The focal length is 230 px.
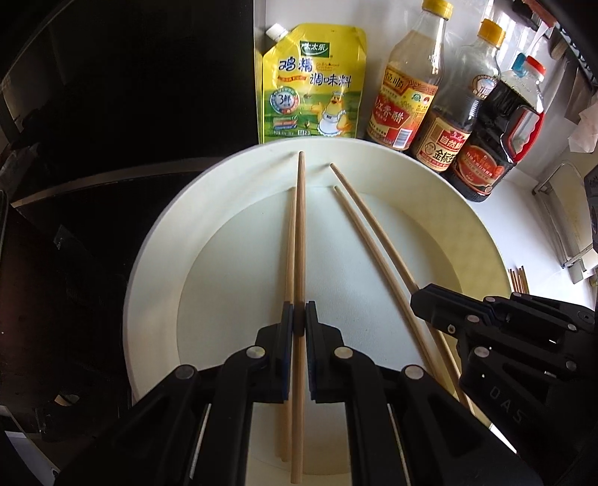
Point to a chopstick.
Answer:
(299,239)

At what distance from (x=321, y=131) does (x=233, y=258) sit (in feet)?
0.647

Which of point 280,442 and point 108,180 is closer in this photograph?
point 280,442

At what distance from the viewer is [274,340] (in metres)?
0.089

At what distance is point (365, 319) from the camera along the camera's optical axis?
170 mm

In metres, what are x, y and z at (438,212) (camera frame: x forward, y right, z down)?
(0.192, 0.136, -0.037)

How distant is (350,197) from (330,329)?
6.07 inches

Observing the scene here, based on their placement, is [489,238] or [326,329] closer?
[326,329]

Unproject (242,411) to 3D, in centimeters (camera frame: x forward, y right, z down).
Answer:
(5.1, -1.6, 4.5)

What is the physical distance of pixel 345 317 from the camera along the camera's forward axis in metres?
0.170

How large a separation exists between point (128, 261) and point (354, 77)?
1.105ft

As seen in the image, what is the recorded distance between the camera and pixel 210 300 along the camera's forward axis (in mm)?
168

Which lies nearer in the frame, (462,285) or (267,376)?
(267,376)

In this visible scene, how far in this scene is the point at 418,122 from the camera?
21.4cm

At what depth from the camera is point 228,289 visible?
0.174 meters

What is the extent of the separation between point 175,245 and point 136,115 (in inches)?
7.22

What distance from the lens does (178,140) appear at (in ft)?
0.740

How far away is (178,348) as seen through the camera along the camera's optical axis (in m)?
0.148
